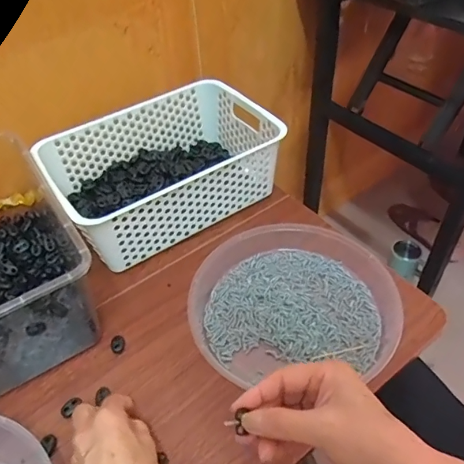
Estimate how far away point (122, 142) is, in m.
0.593
